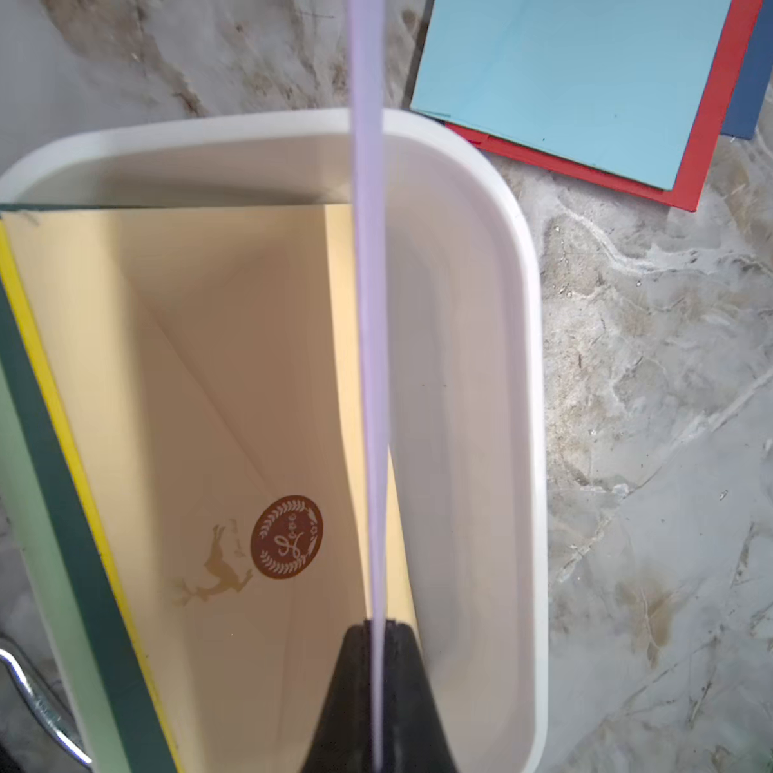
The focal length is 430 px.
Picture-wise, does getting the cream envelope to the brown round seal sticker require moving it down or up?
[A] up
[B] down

[B]

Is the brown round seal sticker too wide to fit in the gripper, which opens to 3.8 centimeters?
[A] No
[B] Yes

[A]

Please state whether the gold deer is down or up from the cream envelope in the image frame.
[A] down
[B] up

[A]

